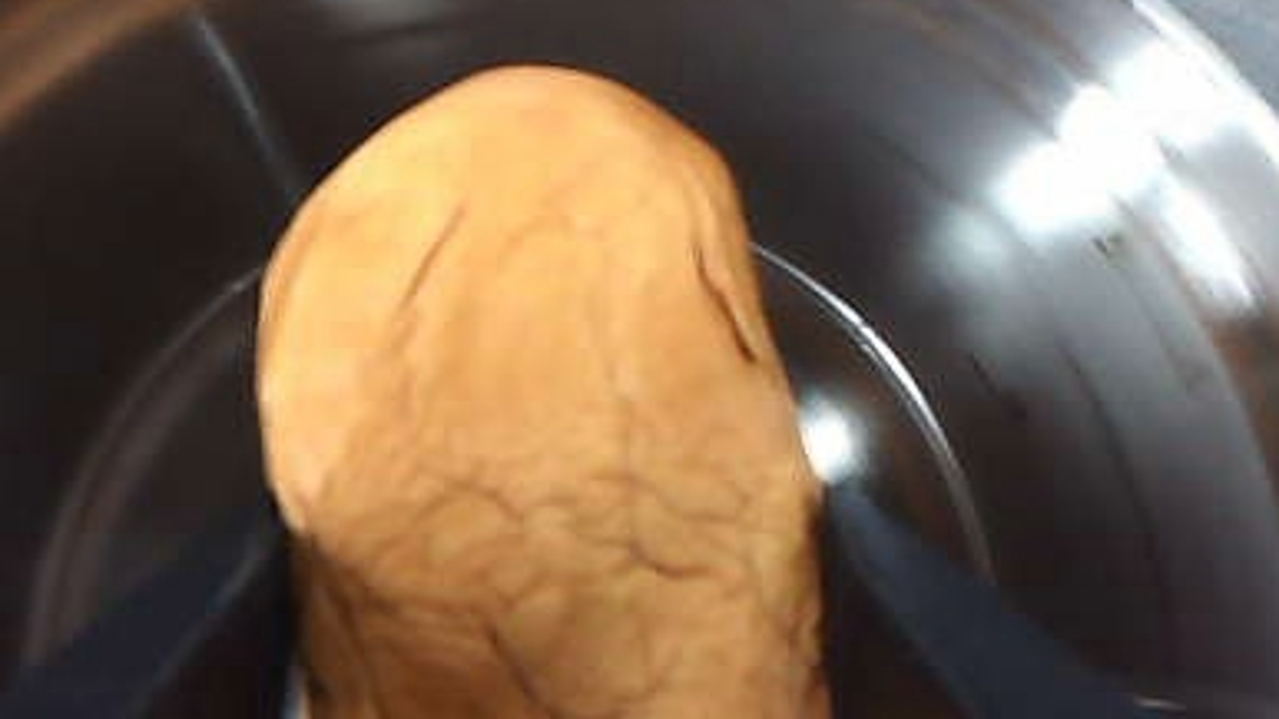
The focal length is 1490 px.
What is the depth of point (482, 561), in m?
0.112
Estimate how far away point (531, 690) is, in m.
0.111
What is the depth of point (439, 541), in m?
0.112
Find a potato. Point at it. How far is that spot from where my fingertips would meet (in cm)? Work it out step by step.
Where the fingertips would meet: pixel (562, 542), depth ≈ 12.3 cm
Potato: pixel (541, 478), depth ≈ 11.4 cm
Ahead = object depth − fingertip depth = 11.4 − 12.3 = -0.9 cm
Right of the fingertips ≈ -0.2 cm
Down from the fingertips ≈ -0.7 cm
Distance = √(ahead² + right² + down²) = √((-0.9)² + (-0.2)² + (-0.7)²) = 1.2 cm
